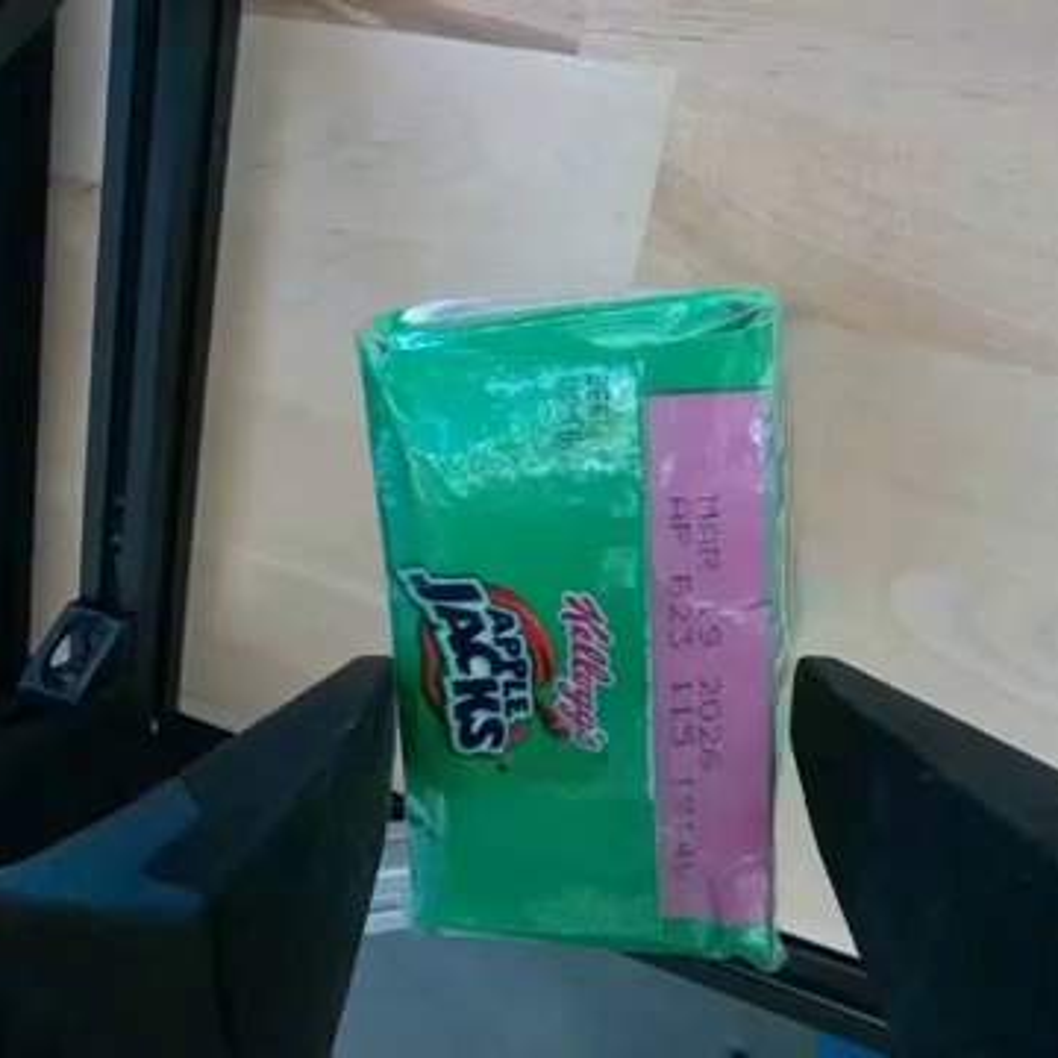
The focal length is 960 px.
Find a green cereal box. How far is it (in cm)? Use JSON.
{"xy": [577, 415], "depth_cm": 9.6}
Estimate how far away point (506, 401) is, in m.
0.10
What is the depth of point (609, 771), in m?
0.10
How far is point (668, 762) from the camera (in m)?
0.10
